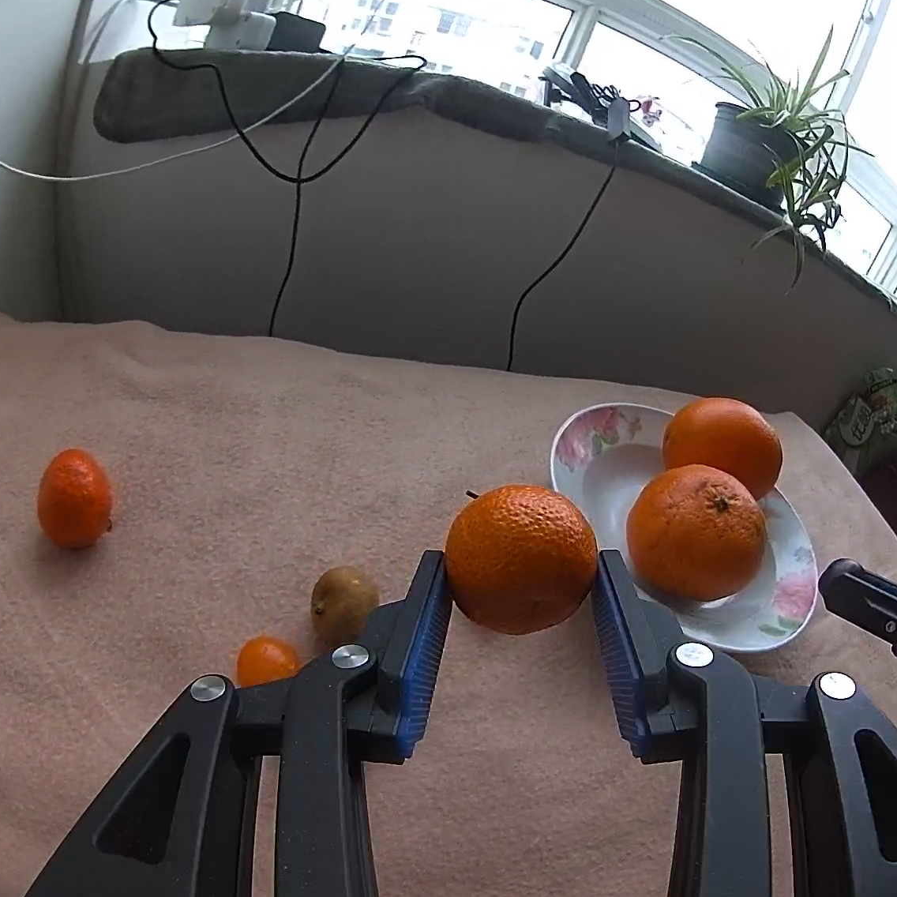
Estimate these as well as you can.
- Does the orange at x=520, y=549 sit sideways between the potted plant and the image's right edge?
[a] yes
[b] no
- b
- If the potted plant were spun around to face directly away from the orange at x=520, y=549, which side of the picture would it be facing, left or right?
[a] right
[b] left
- a
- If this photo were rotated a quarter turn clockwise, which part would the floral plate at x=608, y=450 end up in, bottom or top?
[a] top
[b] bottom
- b
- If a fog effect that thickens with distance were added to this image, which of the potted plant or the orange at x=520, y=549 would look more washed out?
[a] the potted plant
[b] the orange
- a
